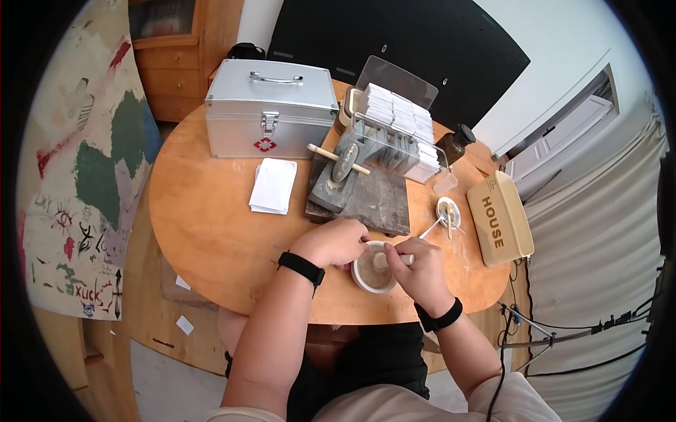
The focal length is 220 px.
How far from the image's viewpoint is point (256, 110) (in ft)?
1.021

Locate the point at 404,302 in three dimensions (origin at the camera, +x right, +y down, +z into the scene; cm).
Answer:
(12.3, 20.4, 41.9)

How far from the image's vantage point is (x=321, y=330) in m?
0.827

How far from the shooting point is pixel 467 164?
807 millimetres

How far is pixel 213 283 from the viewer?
30.2cm

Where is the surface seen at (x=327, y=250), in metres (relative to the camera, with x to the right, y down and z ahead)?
(-0.026, 0.058, 0.288)

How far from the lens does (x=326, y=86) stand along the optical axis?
1.216 feet

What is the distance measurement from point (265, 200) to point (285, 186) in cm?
4.4

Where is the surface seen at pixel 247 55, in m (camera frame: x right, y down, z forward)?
(-0.517, -0.801, 0.840)

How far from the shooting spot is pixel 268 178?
1.231 feet

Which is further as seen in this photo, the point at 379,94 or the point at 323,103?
the point at 379,94

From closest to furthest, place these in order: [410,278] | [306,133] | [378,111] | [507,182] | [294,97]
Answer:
[410,278] < [294,97] < [306,133] < [378,111] < [507,182]

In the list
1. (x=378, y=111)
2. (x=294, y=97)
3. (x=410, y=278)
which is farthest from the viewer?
(x=378, y=111)

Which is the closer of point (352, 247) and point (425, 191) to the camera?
point (352, 247)

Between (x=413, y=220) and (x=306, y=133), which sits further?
(x=413, y=220)

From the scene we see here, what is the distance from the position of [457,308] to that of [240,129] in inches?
19.07

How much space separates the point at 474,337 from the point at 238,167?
54.4 cm

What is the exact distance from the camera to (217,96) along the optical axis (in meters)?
0.266

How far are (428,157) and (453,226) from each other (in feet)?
0.680

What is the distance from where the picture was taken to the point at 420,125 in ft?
1.813

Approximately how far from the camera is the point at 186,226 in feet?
1.037

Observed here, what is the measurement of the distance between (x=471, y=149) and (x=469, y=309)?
156.3cm

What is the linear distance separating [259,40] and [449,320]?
1.324m
